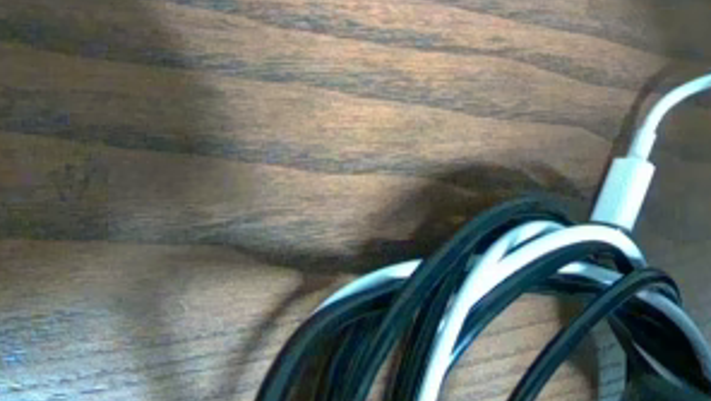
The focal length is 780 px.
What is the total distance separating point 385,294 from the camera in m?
0.14

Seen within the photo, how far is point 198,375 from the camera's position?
0.13 metres

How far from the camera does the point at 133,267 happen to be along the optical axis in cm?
12.4

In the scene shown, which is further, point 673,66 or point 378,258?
point 673,66

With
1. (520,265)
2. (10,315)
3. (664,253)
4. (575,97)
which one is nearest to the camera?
(10,315)

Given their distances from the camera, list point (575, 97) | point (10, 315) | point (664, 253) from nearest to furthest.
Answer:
point (10, 315)
point (575, 97)
point (664, 253)

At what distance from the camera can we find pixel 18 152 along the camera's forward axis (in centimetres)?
11.3

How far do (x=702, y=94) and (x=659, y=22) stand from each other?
0.03m

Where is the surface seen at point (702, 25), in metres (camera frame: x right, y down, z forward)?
(0.088, -0.045, 0.199)

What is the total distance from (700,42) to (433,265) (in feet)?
0.35

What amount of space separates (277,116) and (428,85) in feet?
0.11

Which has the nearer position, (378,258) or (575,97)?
(378,258)

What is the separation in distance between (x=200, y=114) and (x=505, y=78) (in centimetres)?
6.8

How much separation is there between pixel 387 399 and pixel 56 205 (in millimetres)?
71

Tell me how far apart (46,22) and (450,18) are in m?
0.08

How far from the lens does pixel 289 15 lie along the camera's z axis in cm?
13.6

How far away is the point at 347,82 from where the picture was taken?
5.62 inches

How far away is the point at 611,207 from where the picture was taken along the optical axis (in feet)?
0.59

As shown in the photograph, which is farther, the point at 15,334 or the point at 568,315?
the point at 568,315

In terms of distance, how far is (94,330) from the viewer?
12.1 cm

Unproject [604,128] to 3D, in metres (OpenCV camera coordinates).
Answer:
(0.058, -0.017, 0.182)

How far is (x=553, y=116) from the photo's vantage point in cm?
17.3

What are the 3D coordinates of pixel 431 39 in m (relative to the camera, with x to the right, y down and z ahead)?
(0.015, -0.031, 0.152)
